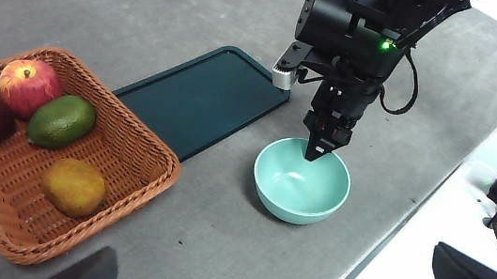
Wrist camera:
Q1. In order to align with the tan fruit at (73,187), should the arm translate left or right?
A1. left

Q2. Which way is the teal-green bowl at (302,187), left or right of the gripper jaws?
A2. right

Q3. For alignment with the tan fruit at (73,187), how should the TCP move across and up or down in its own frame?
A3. 21.8 centimetres to the left / 12.4 centimetres down

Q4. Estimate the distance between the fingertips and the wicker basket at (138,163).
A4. about 44.0 centimetres

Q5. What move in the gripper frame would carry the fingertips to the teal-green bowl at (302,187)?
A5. 3.4 centimetres to the right / 17.1 centimetres down / 41.4 centimetres forward

